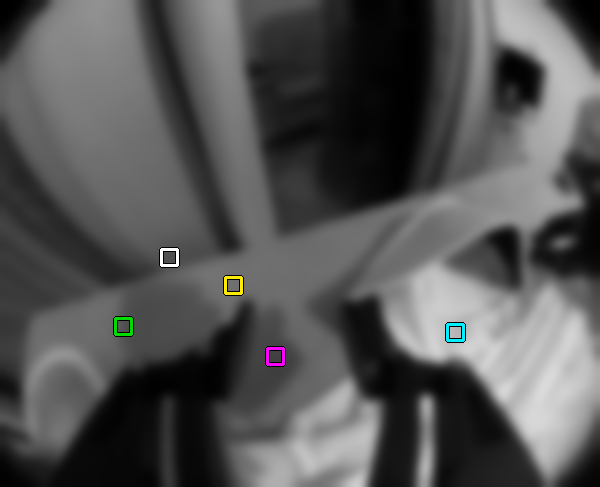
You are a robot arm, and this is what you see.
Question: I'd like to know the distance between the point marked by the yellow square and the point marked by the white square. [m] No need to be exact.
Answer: roughly 0.11 m

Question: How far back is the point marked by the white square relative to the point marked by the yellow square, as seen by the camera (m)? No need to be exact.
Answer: roughly 0.05 m

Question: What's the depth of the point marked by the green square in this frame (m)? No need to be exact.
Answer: roughly 0.19 m

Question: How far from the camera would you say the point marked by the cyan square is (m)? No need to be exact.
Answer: roughly 0.15 m

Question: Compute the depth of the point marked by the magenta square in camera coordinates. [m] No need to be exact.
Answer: roughly 0.17 m

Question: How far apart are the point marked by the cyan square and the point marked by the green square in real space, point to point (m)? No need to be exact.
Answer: roughly 0.33 m

